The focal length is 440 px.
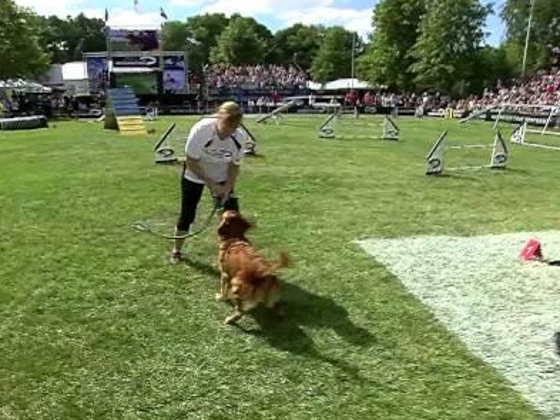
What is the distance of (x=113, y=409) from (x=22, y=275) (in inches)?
115

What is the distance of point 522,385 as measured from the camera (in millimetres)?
3232

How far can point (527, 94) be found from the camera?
348 inches

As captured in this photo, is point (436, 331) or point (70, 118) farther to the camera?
point (70, 118)

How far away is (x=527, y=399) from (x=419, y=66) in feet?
73.4

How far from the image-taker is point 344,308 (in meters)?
4.36

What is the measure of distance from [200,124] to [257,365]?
2605mm

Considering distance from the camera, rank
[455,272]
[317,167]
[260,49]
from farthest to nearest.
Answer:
[260,49] → [317,167] → [455,272]

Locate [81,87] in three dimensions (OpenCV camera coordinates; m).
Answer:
(-24.28, -14.89, 53.45)

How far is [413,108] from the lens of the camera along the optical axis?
38085 mm

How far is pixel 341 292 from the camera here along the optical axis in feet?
15.4

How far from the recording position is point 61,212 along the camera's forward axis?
7607mm

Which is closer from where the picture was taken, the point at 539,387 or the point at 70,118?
the point at 539,387

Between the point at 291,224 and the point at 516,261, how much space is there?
313 cm

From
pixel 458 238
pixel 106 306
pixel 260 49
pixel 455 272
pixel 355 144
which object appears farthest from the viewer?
pixel 260 49

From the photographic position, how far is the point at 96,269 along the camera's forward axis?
514cm

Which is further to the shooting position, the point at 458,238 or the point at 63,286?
the point at 458,238

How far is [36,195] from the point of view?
8.83 metres

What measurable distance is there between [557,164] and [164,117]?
2920cm

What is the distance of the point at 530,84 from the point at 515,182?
324 cm

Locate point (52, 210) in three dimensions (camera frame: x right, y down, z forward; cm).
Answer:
(-416, 0, 776)

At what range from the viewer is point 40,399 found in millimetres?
2878

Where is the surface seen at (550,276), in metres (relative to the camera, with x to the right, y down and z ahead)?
(2.94, 0.75, 5.08)
